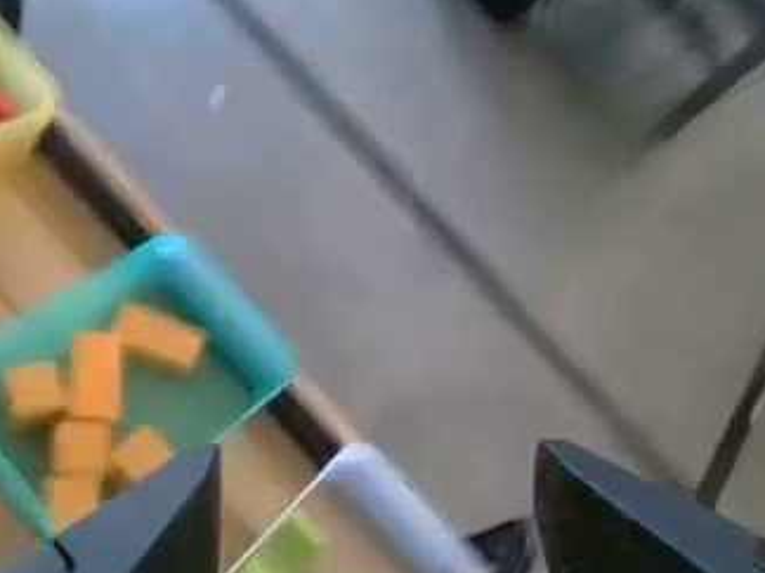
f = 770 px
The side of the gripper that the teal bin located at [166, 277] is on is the left.
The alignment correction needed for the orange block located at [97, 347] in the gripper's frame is 15.1 cm to the left and 11.9 cm down.
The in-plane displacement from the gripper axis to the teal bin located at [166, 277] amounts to 11.5 cm to the left and 8.8 cm down.
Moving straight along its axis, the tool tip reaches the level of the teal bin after 41.9 cm.
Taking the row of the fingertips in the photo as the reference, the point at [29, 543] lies below it.
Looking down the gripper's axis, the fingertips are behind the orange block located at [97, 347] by 36.2 cm.
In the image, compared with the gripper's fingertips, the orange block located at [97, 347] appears higher.
